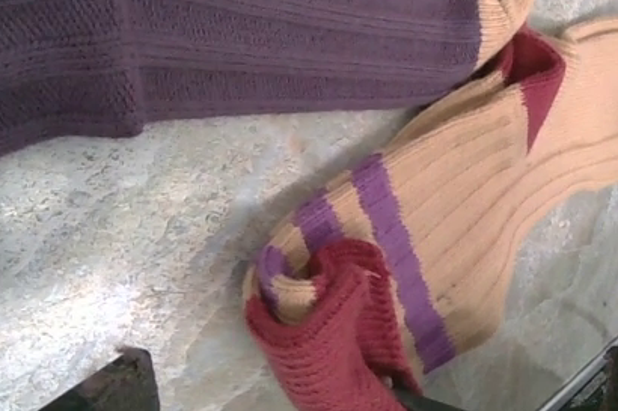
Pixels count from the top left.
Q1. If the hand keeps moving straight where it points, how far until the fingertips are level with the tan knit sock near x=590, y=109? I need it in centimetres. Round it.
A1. 18 cm along the approach axis.

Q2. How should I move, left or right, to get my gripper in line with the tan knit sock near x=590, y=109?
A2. Easy: right.

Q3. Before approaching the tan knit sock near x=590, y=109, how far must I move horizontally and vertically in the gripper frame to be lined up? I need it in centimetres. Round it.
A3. You'd move 10 cm right and 2 cm down.

